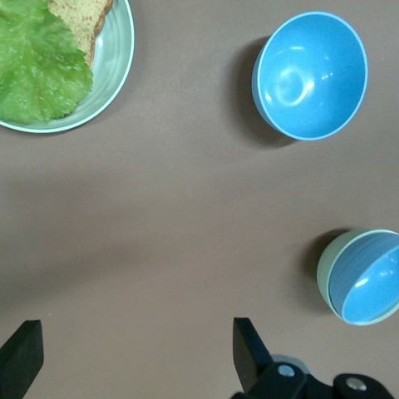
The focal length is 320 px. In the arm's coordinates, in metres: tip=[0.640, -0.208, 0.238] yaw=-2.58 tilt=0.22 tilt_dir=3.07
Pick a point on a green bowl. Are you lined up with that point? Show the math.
Green bowl: pixel (324, 268)
Where the gripper would land: (116, 213)
Gap right in the picture ≈ 0.264 m
Gap up in the picture ≈ -0.083 m
Picture right, in the arm's axes = (cos(yaw), sin(yaw)) = (cos(-2.58), sin(-2.58)) = (-0.846, -0.533)
Picture up, in the arm's axes = (-sin(yaw), cos(yaw)) = (0.533, -0.846)
Move = gap right × picture right + gap up × picture up = 0.264 × (-0.846, -0.533) + (-0.083) × (0.533, -0.846) = (-0.268, -0.070) m
New position = tip + move = (0.640, -0.208) + (-0.268, -0.070) = (0.372, -0.278) m
Distance to move = √((-0.268)² + (-0.070)²) = 0.277 m
Lined up (within 0.02 m)? 0.277 ≥ 0.02, so no
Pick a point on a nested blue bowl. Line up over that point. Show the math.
Nested blue bowl: pixel (376, 280)
Where the gripper would land: (116, 213)
Gap right in the picture ≈ 0.358 m
Gap up in the picture ≈ -0.117 m
Picture right, in the arm's axes = (cos(yaw), sin(yaw)) = (cos(-2.58), sin(-2.58)) = (-0.846, -0.533)
Picture up, in the arm's axes = (-sin(yaw), cos(yaw)) = (0.533, -0.846)
Move = gap right × picture right + gap up × picture up = 0.358 × (-0.846, -0.533) + (-0.117) × (0.533, -0.846) = (-0.365, -0.092) m
New position = tip + move = (0.640, -0.208) + (-0.365, -0.092) = (0.275, -0.300) m
Distance to move = √((-0.365)² + (-0.092)²) = 0.376 m
Lined up before the move (within 0.02 m)? 0.376 ≥ 0.02, so no
